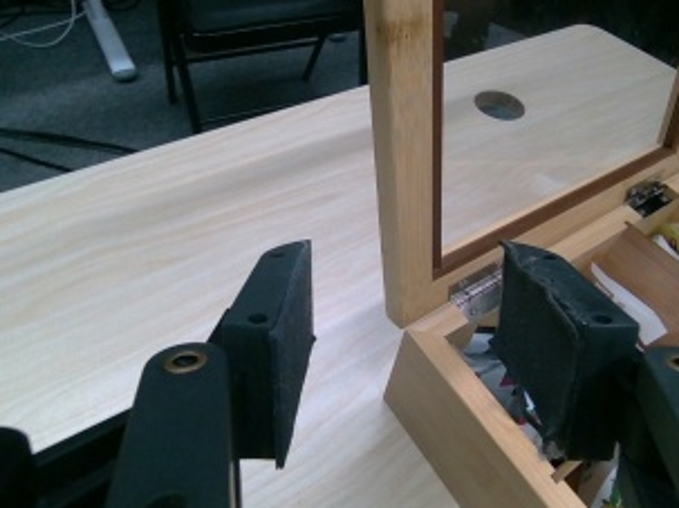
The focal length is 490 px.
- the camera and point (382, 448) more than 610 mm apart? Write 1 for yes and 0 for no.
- 0
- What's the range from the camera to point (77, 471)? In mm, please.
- 63 mm
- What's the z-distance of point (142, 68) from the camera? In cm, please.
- 158.2 cm
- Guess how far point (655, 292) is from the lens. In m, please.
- 0.250 m
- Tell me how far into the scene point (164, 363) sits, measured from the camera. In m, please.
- 0.069 m
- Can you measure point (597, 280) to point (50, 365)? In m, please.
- 0.298 m
